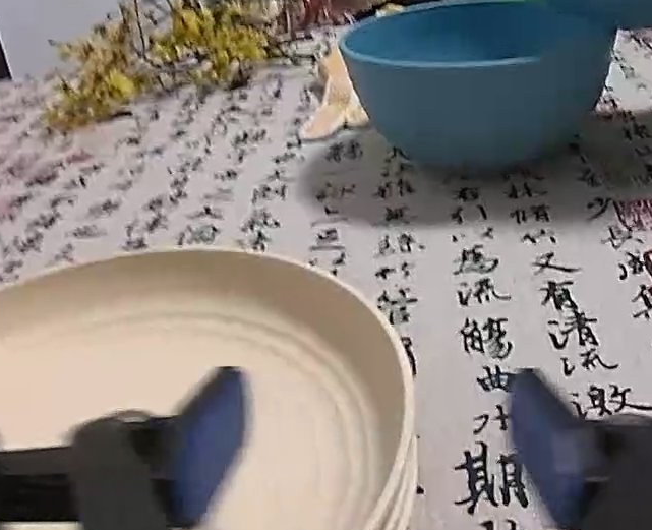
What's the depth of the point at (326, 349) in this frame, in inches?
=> about 8.4 inches
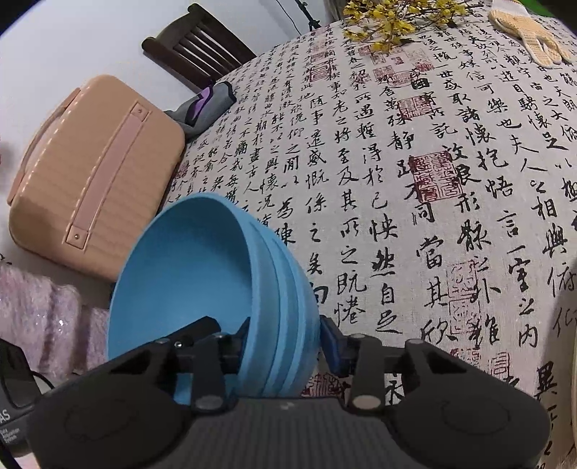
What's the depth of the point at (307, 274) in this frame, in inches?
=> about 8.5 inches
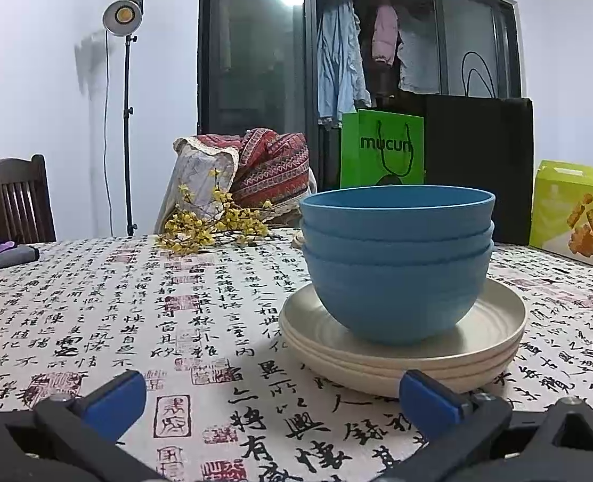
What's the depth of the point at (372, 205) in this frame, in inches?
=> about 14.2 inches
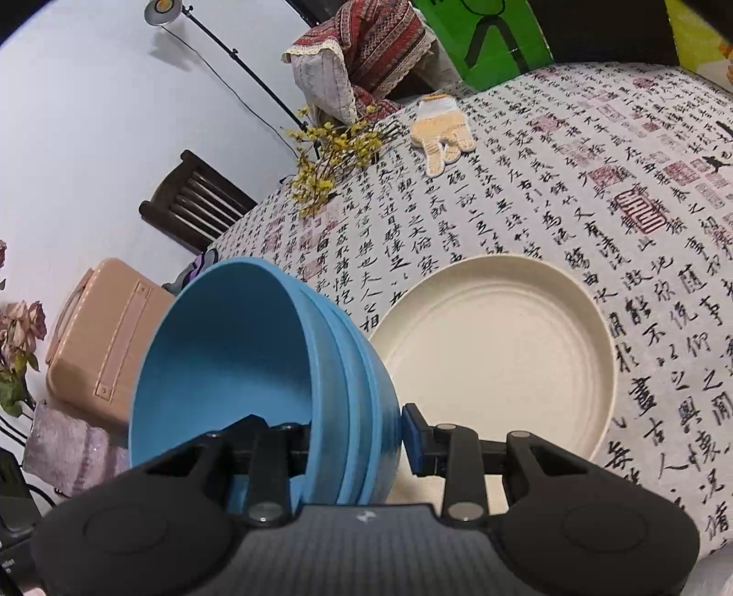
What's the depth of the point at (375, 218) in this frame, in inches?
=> about 17.3 inches
